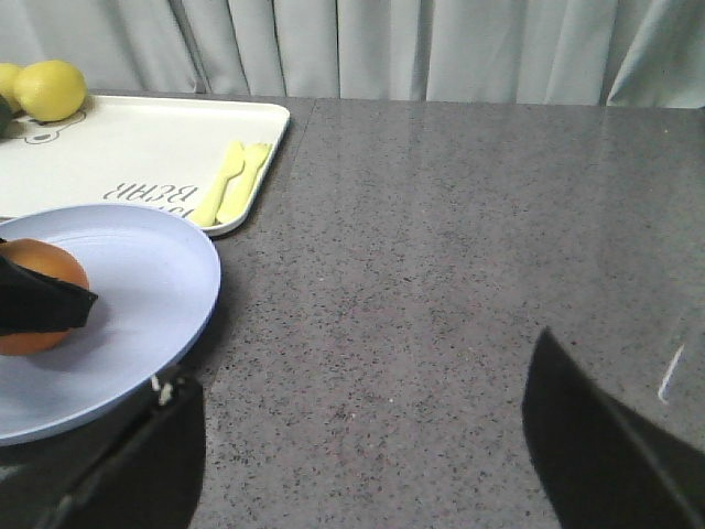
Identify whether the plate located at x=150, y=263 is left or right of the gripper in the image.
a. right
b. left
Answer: b.
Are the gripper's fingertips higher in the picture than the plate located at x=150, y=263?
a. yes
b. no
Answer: b.
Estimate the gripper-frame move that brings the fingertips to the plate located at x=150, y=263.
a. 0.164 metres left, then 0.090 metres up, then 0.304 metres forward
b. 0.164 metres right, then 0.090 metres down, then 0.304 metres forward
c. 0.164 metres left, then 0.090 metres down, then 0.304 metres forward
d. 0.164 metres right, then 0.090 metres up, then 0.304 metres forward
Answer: c.
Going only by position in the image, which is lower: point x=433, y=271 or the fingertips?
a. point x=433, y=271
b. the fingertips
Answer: b.
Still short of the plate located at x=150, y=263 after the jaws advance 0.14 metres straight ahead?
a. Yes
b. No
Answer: a.
